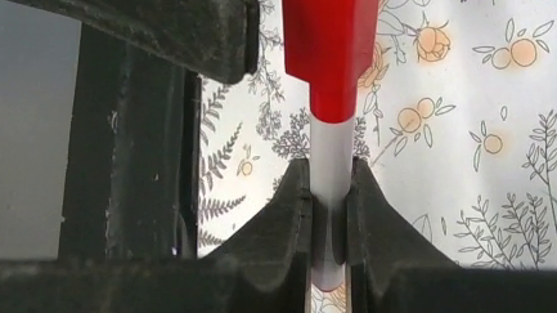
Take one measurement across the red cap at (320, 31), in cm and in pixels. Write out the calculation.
True size ≈ 1.5 cm
Edges: (284, 31), (374, 31)
Size in pixels = 374 - 284 = 90 px
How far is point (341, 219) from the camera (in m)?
0.12
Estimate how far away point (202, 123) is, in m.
0.32
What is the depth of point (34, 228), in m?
0.39
